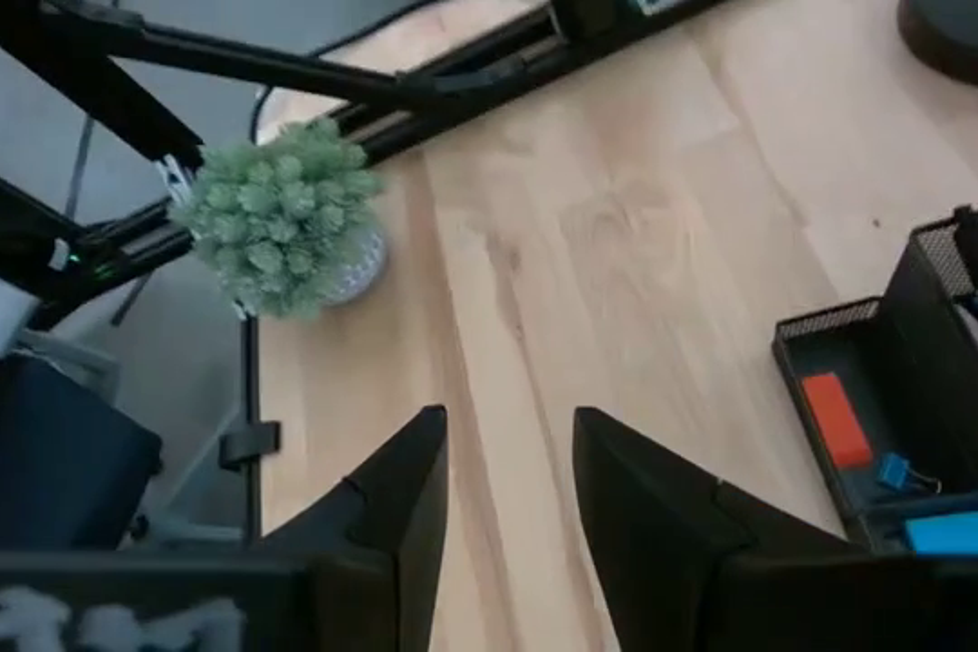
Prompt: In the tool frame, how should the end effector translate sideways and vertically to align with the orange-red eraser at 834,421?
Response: You'd move 7.5 in right and 3.8 in down.

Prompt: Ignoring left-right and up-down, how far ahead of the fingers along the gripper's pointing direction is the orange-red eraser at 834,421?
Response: Roughly 6.9 in.

